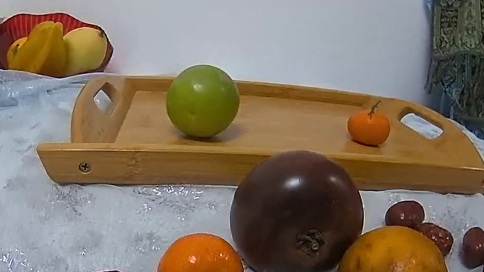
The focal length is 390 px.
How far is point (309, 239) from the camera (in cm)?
16.6
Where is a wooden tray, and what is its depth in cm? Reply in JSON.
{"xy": [185, 166], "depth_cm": 24.4}
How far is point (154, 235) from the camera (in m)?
0.207
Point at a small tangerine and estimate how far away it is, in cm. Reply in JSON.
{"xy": [369, 125], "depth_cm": 32.2}
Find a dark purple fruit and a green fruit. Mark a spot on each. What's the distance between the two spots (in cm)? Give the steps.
Dark purple fruit: pixel (297, 216), depth ≈ 16.4 cm
Green fruit: pixel (203, 101), depth ≈ 28.5 cm
Gap across the image ≈ 8.9 cm
Depth gap = 28.5 - 16.4 = 12.1 cm
Distance = √(gap across the image² + depth gap²) = √(8.9² + 12.1²) = 15.0 cm
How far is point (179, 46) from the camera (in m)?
0.728
